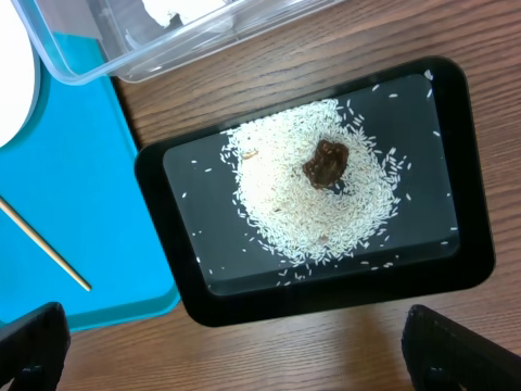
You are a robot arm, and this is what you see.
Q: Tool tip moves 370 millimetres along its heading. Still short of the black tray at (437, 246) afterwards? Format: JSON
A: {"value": false}
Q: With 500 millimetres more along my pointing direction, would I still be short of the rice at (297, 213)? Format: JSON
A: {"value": false}
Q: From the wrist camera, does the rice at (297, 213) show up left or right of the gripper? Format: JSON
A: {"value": "right"}
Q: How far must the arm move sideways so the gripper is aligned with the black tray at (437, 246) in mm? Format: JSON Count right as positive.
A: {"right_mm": 183}
